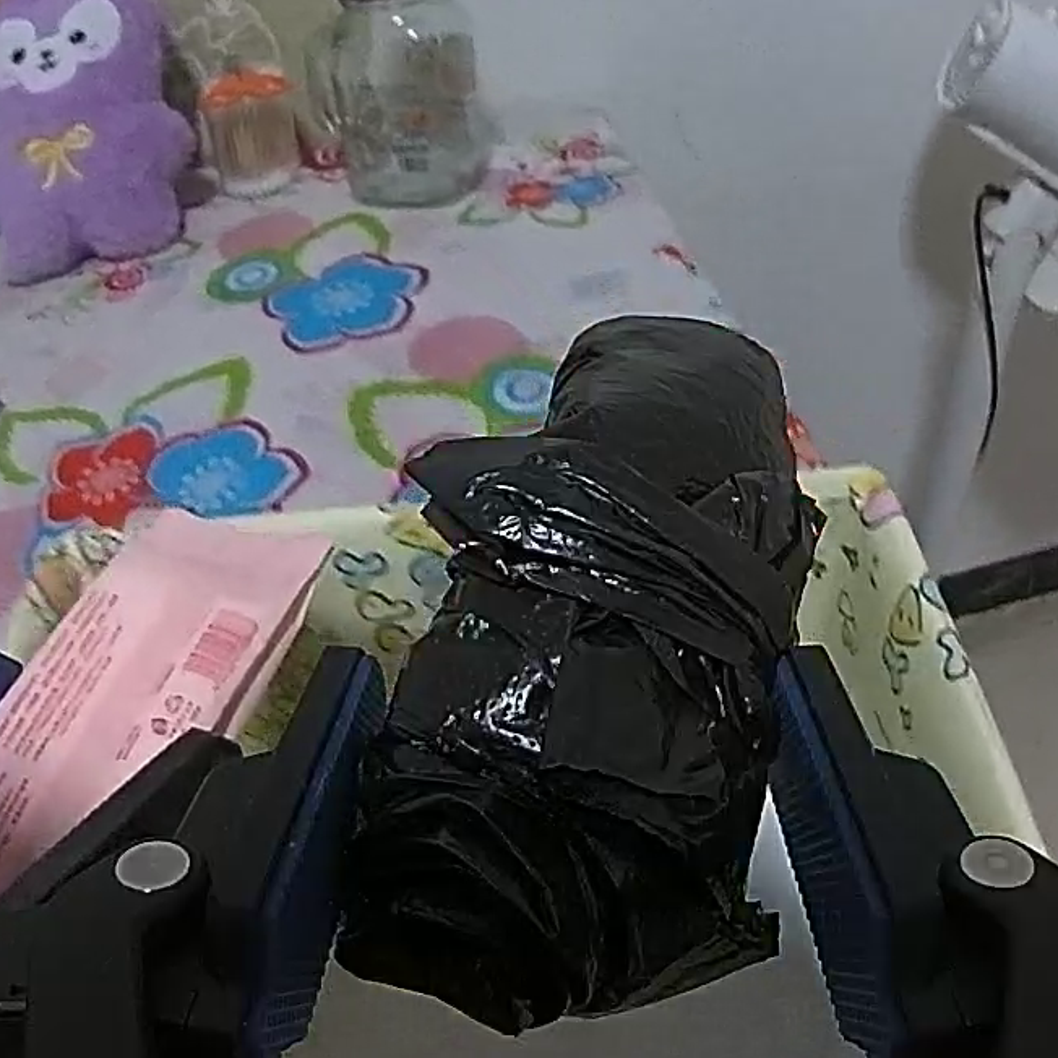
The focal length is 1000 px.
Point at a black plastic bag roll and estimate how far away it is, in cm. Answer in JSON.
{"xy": [565, 769], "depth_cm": 9.4}
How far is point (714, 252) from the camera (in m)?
0.813
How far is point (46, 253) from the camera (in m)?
0.539
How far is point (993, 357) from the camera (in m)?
0.727
